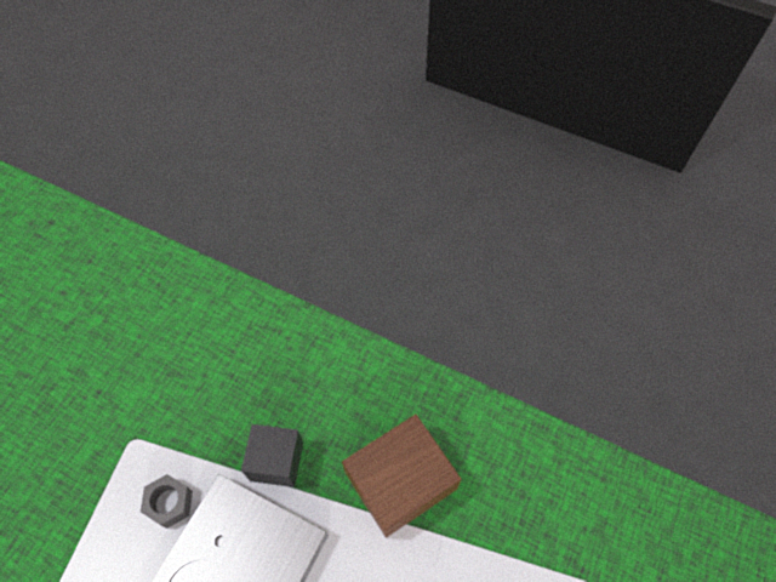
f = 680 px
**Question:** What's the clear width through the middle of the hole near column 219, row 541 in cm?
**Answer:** 1 centimetre

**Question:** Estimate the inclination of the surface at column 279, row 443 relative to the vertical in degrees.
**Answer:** 90°

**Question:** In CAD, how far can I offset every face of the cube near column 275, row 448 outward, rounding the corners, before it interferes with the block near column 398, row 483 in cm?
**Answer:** 4 centimetres

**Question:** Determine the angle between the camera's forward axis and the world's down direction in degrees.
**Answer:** 28°

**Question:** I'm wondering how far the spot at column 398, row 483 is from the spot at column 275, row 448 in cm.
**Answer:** 9 centimetres

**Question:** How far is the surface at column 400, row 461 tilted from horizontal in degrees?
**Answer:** 0°

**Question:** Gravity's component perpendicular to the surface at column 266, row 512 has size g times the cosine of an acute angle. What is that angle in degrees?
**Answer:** 0°

